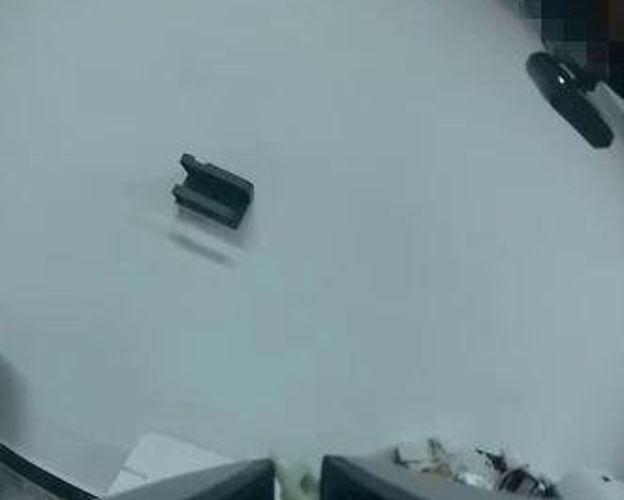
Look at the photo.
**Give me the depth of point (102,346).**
Looks like 60.9 cm.

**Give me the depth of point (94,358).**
Looks like 60.2 cm.

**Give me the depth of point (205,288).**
Looks like 67.4 cm.

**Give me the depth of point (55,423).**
Looks like 54.6 cm.

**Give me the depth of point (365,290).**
Looks like 73.6 cm.

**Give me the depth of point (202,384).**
Looks like 64.7 cm.

